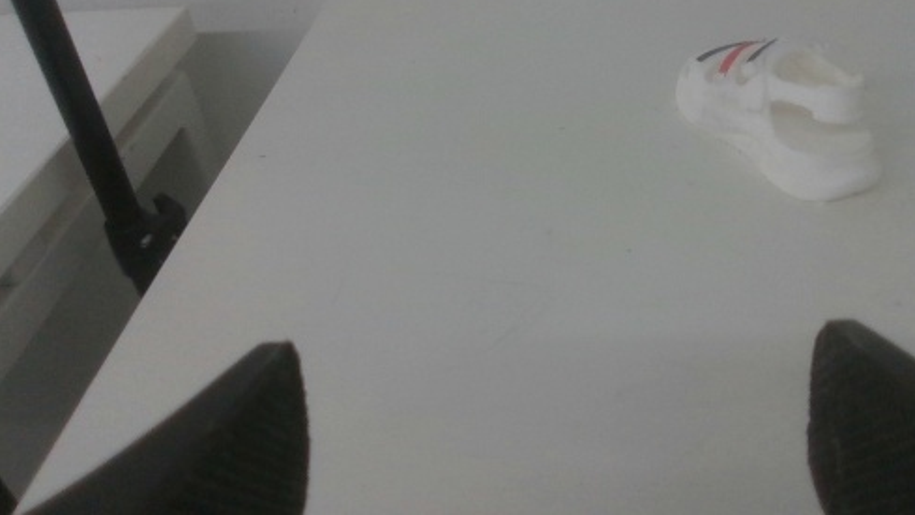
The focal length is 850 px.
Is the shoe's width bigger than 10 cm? No
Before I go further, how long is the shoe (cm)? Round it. 10 cm
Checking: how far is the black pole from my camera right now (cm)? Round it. 44 cm
